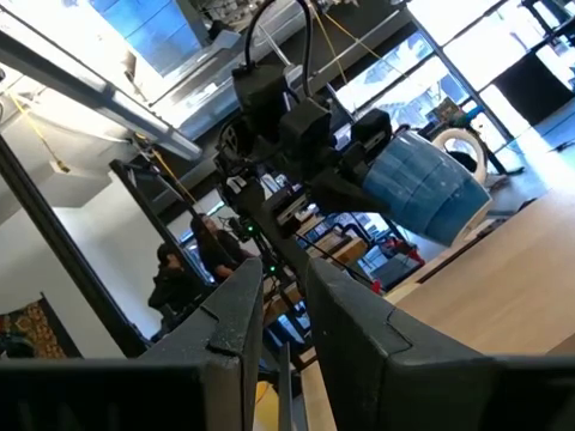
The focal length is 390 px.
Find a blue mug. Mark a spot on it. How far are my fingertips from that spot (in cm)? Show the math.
Where the fingertips would meet: pixel (295, 283), depth ≈ 10.9 cm
Blue mug: pixel (434, 195), depth ≈ 35.8 cm
Forward = object depth - fingertip depth = 35.8 - 10.9 = 24.9 cm
Right of the fingertips ≈ 15.2 cm
Down from the fingertips ≈ -3.8 cm
Straight-line distance = √(forward² + right² + down²) = √(24.9² + 15.2² + (-3.8)²) = 29.4 cm
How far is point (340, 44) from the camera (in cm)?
379.9
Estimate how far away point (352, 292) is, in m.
0.084
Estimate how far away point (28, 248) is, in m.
3.268
